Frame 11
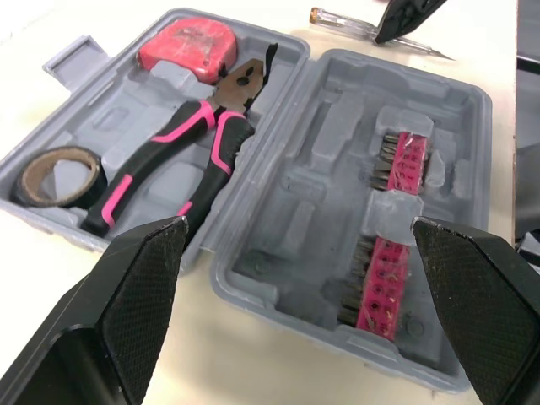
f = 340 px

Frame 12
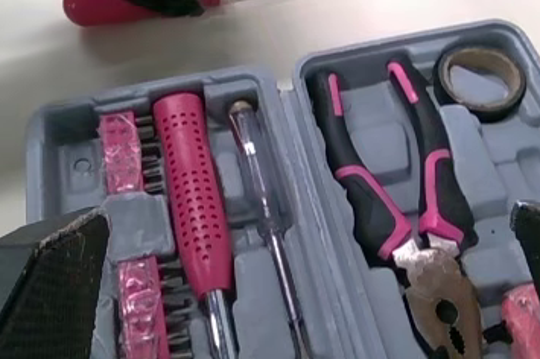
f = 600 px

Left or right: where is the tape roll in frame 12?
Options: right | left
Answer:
right
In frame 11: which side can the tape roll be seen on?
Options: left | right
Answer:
left
